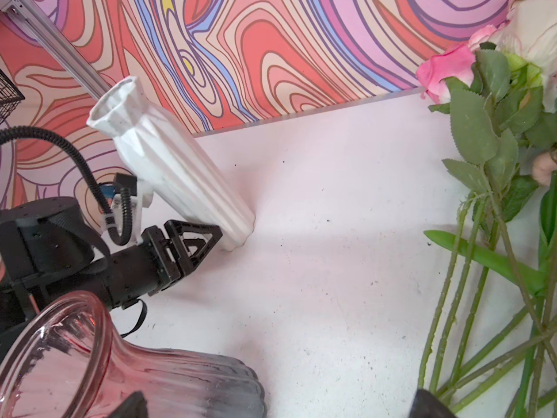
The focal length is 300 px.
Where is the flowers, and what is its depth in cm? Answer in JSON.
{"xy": [555, 204], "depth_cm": 26.6}
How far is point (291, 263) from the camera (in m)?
0.402
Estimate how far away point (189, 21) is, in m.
0.532
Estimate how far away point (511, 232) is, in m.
0.297
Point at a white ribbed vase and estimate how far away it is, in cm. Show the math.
Location: (179, 166)
Opposite edges: (153, 189), (198, 144)
Apparent size = √((198 - 153)² + (189 - 144)²) = 64 px
Physical size ≈ 7.5 cm
Distance = focal length × physical size / apparent size = 300 × 7.5 / 64 = 35.2 cm
